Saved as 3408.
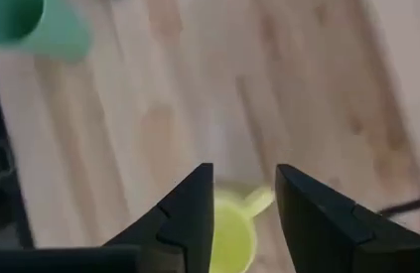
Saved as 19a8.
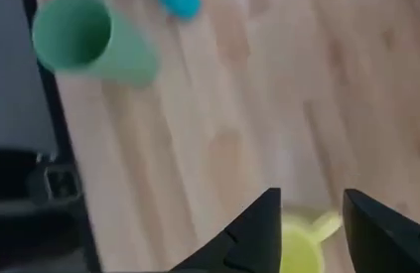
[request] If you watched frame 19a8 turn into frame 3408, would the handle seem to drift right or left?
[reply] Left
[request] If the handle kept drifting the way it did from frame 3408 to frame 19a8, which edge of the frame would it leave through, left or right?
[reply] Right
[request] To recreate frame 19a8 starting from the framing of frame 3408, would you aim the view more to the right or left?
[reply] Left
